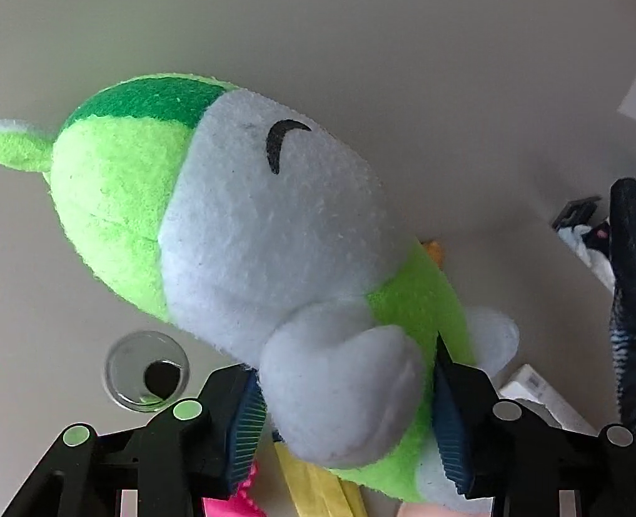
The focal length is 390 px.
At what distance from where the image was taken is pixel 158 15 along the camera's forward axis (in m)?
0.15

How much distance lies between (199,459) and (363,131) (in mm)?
228

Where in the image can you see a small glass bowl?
(148,370)

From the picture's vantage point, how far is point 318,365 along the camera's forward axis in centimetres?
7.9

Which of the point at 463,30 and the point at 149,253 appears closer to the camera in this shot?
the point at 149,253

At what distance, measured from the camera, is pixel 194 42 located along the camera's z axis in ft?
0.57

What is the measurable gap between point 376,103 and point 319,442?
21.8cm

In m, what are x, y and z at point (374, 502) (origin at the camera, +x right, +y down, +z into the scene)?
(0.033, 0.154, 0.207)

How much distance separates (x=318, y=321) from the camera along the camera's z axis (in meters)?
0.08

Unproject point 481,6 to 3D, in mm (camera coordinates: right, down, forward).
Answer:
(105, -170, 202)

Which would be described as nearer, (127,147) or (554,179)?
(127,147)

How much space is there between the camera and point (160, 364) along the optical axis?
23.8 centimetres

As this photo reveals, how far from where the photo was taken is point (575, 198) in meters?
0.49

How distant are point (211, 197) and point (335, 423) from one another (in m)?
0.05

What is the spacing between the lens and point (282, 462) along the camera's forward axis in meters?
0.21

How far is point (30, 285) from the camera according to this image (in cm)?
22.5

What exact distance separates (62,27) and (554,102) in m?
0.39

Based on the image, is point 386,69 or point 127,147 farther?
point 386,69
